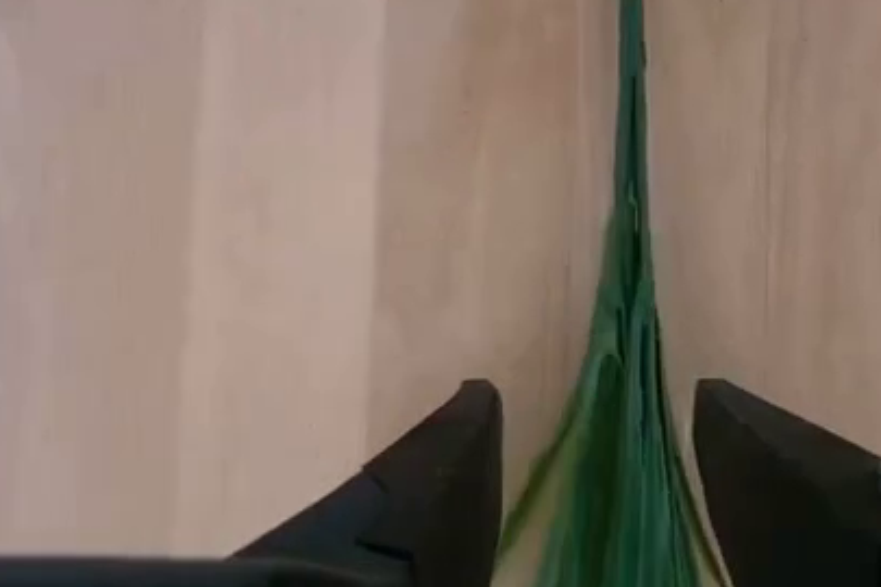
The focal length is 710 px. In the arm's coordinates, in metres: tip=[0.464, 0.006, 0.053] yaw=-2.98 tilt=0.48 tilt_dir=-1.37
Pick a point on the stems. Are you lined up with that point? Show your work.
Stems: pixel (625, 531)
Where the gripper would land: (585, 416)
Offset right in the image ≈ 0.008 m
Offset up in the image ≈ -0.024 m
Image right, in the arm's axes = (cos(yaw), sin(yaw)) = (cos(-2.98), sin(-2.98)) = (-0.987, -0.161)
Image up, in the arm's axes = (-sin(yaw), cos(yaw)) = (0.161, -0.987)
Move = offset right × image right + offset up × image up = 0.008 × (-0.987, -0.161) + (-0.024) × (0.161, -0.987) = (-0.012, 0.022) m
Goal = tip + move = (0.464, 0.006) + (-0.012, 0.022) = (0.452, 0.028) m
Length of the move = √((-0.012)² + 0.022²) = 0.025 m
Lined up (within 0.02 m)? 0.025 ≥ 0.02, so no
